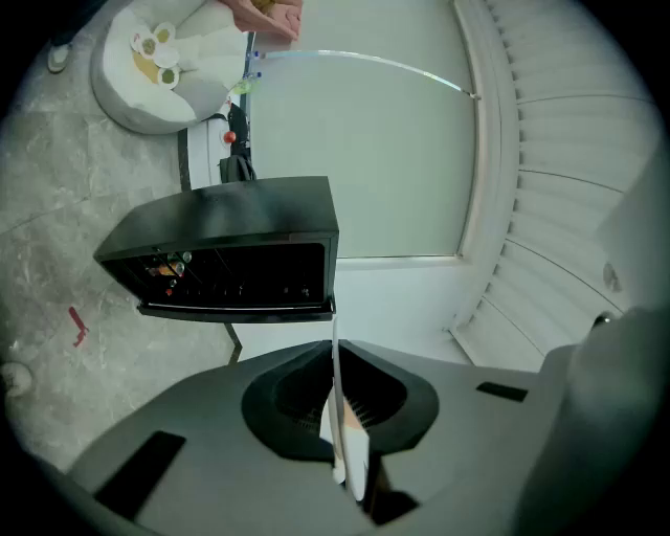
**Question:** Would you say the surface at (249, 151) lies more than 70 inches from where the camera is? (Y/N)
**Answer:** N.

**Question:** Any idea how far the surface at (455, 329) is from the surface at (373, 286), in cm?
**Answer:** 139 centimeters.

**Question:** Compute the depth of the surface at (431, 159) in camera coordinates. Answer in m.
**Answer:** 1.03 meters.

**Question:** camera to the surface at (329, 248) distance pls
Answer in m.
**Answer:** 0.36 meters.

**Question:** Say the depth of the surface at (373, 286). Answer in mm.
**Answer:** 1307 millimeters.

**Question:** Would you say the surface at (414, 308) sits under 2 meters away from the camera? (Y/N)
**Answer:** Y.

